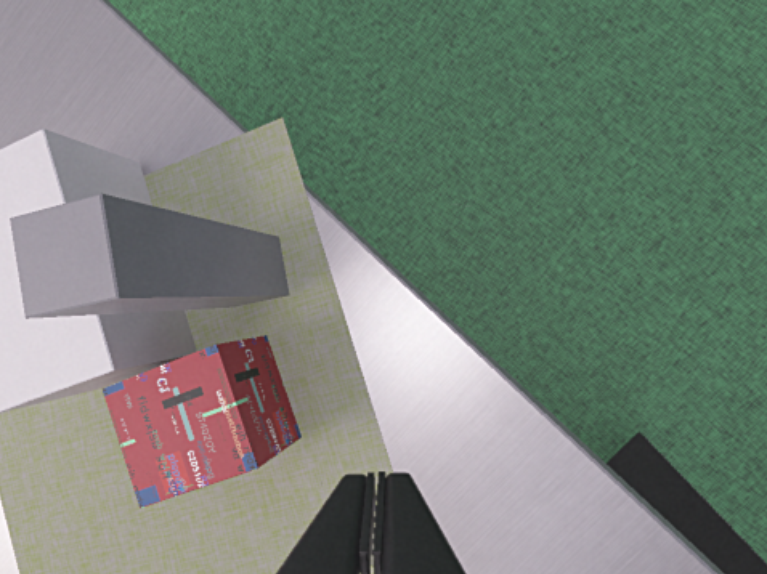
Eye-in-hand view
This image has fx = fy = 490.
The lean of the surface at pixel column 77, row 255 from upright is 90 degrees.
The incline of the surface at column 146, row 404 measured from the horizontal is 0 degrees.
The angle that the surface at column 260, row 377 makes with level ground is 90 degrees.
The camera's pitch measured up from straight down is 14 degrees.
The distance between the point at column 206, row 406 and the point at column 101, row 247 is 130 mm.
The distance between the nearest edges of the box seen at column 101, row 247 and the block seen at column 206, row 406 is 25 mm.
